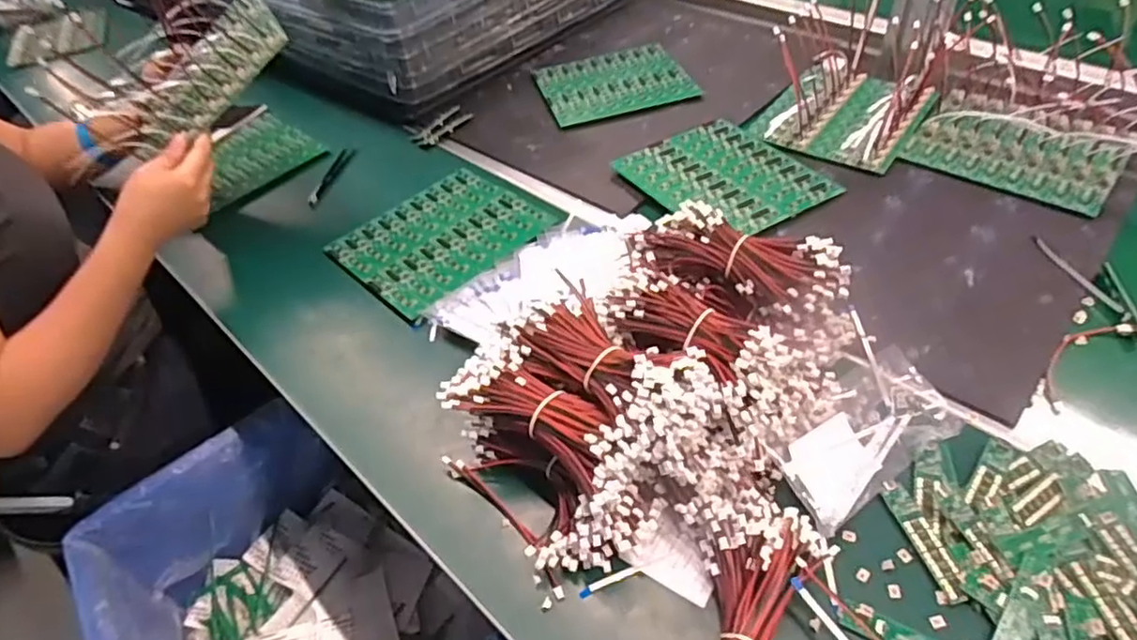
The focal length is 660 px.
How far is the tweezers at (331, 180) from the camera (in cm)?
82.1
